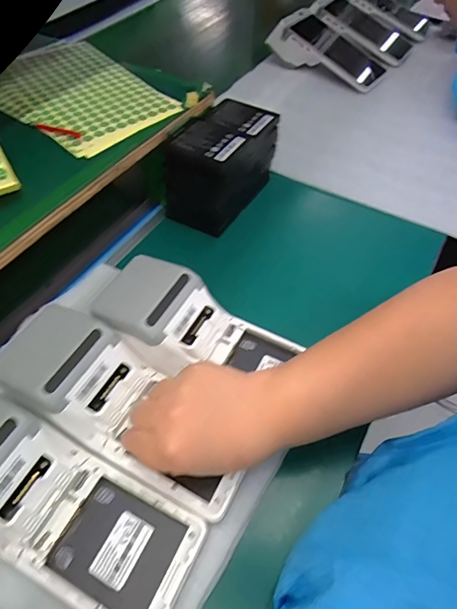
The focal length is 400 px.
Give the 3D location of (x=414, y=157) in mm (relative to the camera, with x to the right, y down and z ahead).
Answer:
(253, -200, 548)

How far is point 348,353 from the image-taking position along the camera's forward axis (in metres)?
0.276

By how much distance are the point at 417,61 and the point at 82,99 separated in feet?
1.971

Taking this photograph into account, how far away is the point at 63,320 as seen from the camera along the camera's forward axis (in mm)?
324

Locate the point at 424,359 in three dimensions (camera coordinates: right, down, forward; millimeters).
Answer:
(127, 36, 262)

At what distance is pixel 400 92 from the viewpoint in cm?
64.3

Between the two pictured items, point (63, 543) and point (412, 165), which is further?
point (412, 165)

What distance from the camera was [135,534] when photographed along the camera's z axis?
27.8cm

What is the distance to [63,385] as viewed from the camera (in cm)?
28.8

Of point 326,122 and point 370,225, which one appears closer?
point 370,225

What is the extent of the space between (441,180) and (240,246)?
0.273 meters

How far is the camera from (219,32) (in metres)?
1.512

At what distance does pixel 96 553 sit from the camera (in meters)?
0.272

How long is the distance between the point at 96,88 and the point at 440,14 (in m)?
0.769

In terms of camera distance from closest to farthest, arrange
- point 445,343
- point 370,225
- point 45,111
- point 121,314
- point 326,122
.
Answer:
1. point 445,343
2. point 121,314
3. point 45,111
4. point 370,225
5. point 326,122

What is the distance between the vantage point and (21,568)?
0.260 metres

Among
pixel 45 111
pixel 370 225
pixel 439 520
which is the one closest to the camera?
pixel 439 520

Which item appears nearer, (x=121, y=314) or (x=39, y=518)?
(x=39, y=518)

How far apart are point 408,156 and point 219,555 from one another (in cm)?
52.7

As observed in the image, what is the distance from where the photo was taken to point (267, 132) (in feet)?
1.493

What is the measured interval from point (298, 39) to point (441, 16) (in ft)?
1.252

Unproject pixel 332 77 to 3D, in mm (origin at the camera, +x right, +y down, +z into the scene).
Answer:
(173, -380, 674)

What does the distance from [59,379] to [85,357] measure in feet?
0.076
